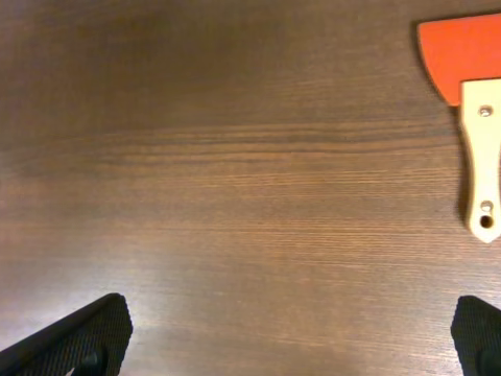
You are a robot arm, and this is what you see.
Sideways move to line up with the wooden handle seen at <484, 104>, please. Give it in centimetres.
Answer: 15.6 centimetres right, roughly.
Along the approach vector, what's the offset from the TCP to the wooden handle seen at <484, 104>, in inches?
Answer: The wooden handle seen at <484, 104> is 8.0 inches ahead.
